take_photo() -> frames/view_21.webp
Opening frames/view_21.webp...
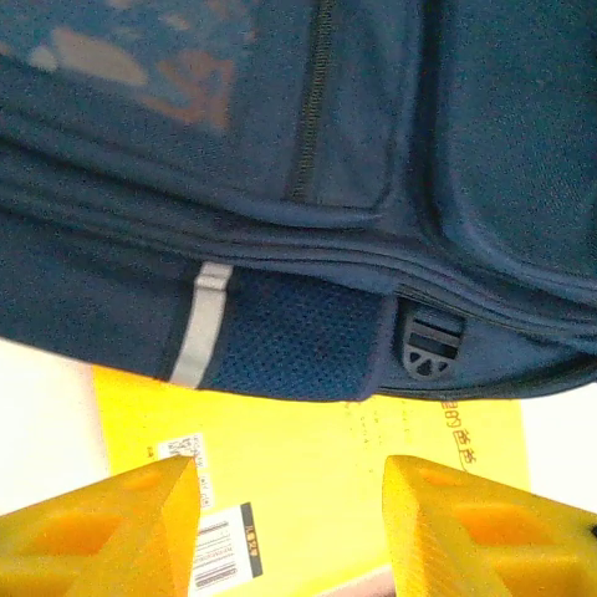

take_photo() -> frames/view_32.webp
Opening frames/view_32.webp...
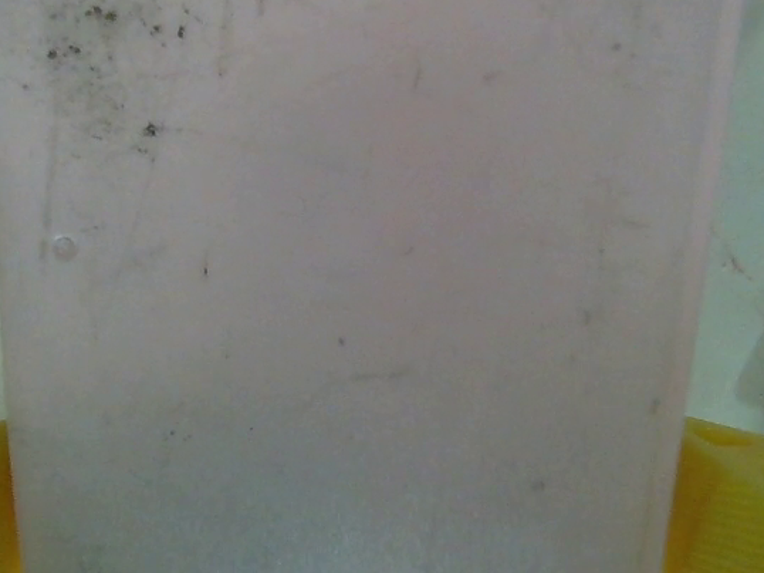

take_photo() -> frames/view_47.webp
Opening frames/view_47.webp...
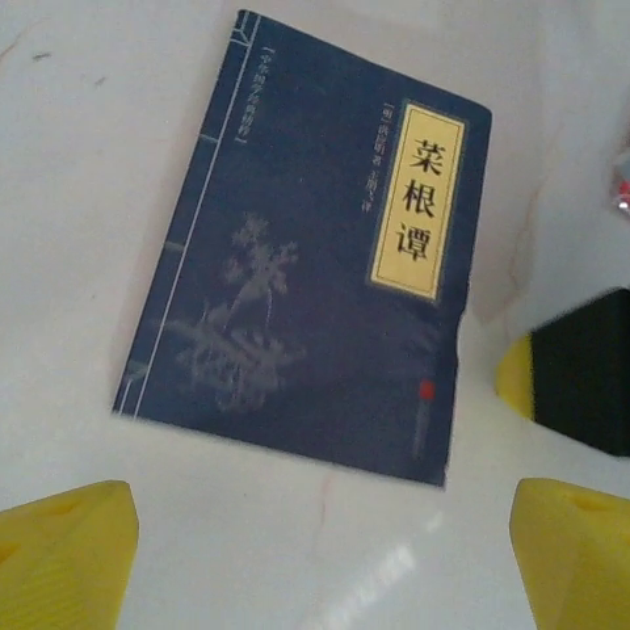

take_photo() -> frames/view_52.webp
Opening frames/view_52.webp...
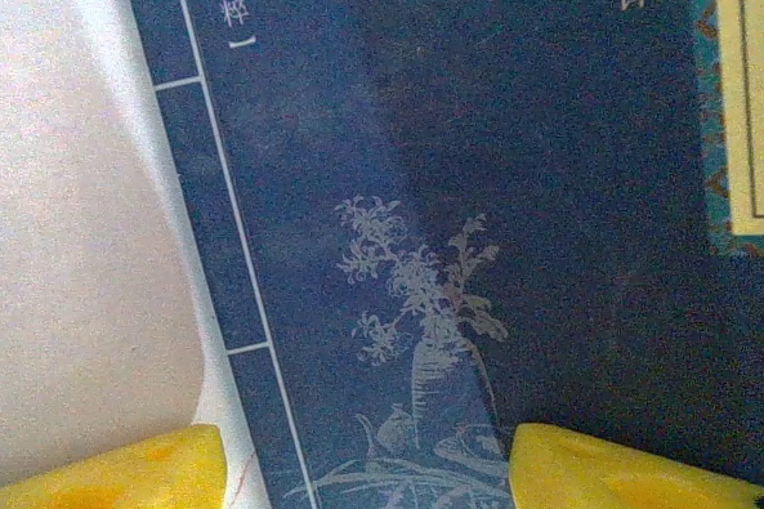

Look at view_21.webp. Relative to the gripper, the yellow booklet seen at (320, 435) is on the right.
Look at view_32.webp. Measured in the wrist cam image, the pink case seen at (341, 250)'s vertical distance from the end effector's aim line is 1.6 inches up.
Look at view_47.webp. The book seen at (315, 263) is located 5.4 inches from the end effector's fingertips.
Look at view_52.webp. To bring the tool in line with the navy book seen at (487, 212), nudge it right.
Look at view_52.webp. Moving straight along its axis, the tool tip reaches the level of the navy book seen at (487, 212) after 0.5 inches.
